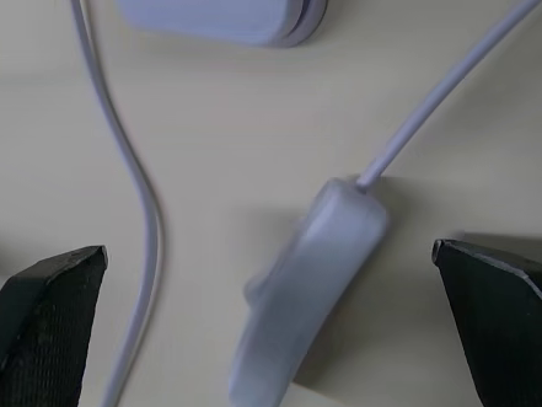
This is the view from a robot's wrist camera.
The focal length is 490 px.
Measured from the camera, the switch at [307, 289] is 0.11 metres away.
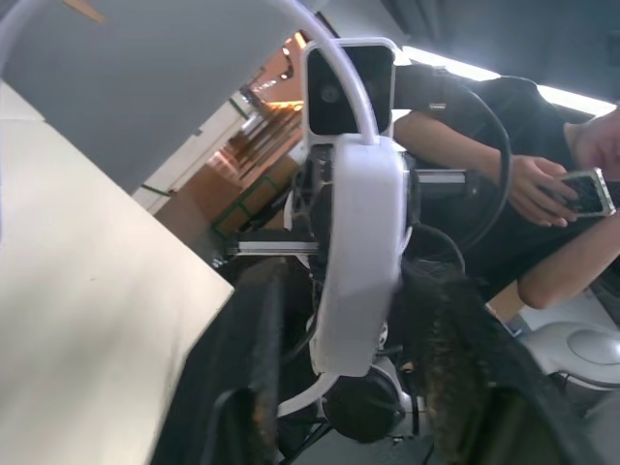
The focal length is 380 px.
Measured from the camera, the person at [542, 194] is 0.56 metres away.
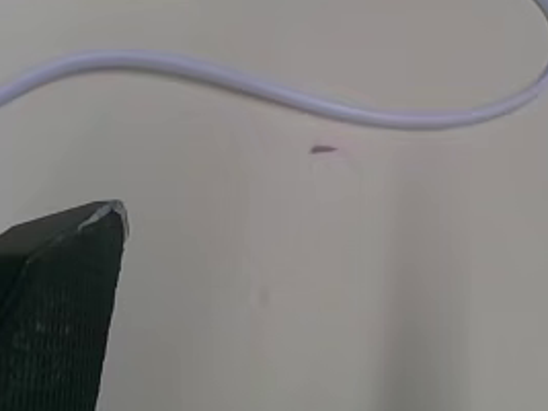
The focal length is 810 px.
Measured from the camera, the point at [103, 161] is 0.20 metres away.
